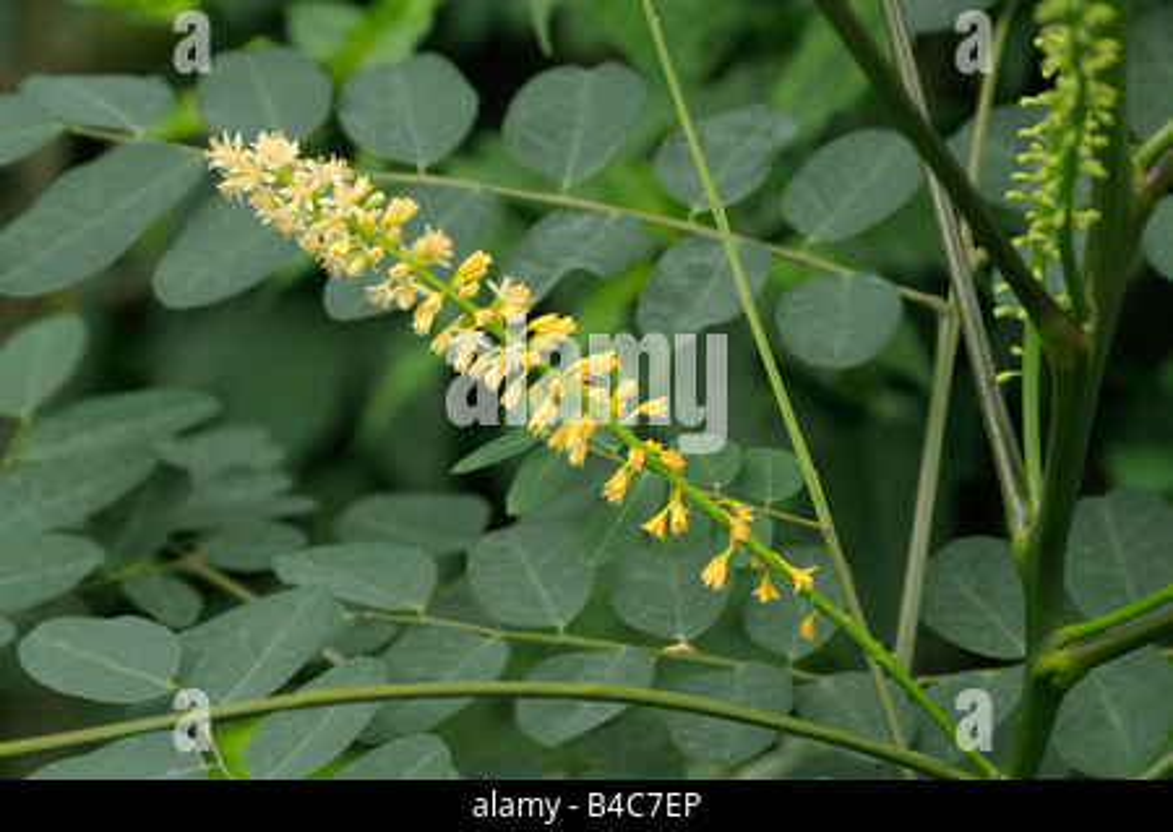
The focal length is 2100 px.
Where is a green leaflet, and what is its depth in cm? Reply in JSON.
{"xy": [115, 423], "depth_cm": 42.1}
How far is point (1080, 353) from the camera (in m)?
0.297
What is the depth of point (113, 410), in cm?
42.3
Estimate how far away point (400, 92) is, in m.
0.392
